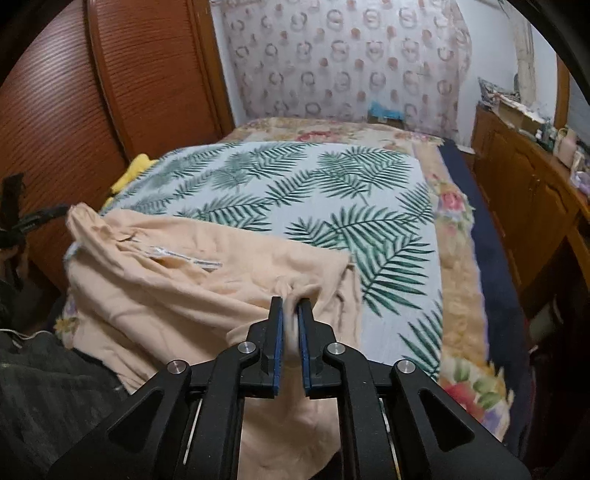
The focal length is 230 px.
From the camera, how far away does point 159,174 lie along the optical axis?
0.492m

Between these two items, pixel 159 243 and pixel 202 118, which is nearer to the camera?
pixel 159 243

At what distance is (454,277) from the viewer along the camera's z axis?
48.3 centimetres

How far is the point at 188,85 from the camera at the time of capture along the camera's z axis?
3.324 feet

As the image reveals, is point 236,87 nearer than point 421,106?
No

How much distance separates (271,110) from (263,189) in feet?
7.156

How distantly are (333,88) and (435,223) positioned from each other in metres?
1.770

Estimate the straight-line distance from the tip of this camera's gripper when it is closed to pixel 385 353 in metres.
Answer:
0.107

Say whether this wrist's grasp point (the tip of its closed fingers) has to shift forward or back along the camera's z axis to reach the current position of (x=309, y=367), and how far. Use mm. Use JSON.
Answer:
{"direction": "back", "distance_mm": 60}

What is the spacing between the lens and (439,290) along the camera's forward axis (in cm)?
19.7

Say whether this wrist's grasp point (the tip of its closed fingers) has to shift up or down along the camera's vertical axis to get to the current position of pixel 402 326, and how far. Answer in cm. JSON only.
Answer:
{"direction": "down", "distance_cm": 3.8}

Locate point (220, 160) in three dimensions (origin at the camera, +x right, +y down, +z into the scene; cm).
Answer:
(-15.6, -19.0, 47.1)

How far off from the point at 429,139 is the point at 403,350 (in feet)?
4.719

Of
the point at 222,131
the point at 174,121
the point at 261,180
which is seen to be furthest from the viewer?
the point at 222,131

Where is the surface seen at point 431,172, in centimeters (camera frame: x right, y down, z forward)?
(65.0, -33.1, 85.5)

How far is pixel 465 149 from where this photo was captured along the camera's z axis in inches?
59.17

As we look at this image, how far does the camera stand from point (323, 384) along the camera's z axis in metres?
0.063

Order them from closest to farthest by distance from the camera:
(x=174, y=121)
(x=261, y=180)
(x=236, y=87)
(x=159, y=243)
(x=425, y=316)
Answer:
1. (x=425, y=316)
2. (x=159, y=243)
3. (x=261, y=180)
4. (x=174, y=121)
5. (x=236, y=87)

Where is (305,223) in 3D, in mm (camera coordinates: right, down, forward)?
(20, -27, 288)

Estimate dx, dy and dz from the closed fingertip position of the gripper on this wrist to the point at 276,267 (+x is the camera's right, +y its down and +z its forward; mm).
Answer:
(-14, -14, 93)

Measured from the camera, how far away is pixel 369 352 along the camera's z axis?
6.68 inches

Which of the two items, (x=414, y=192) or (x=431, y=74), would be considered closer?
(x=414, y=192)

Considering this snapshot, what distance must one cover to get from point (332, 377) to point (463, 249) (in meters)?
0.696

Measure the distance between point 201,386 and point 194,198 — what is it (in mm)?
362

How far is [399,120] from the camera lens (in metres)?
1.558

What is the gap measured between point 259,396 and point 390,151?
18.77 inches

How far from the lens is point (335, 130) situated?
4.186ft
